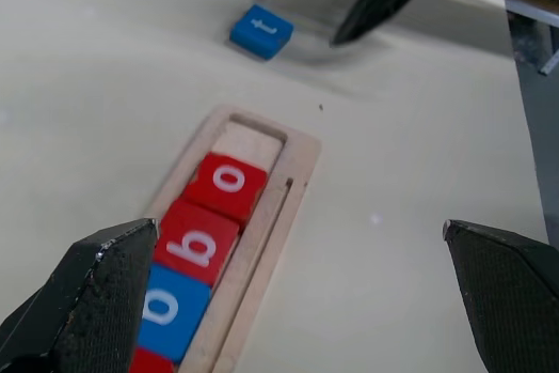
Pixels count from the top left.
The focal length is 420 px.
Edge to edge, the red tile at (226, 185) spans 3.1cm.
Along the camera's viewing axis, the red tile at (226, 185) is 19.5cm out.
